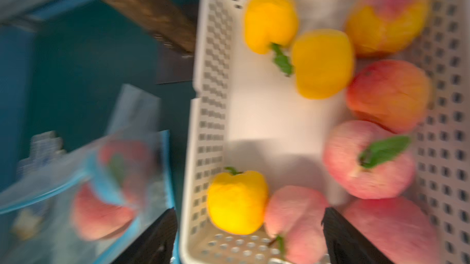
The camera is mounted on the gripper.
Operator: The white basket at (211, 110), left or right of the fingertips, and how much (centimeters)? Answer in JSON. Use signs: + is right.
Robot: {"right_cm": -5.0}
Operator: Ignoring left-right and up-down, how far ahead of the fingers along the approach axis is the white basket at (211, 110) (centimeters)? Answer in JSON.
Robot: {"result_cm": 15.2}
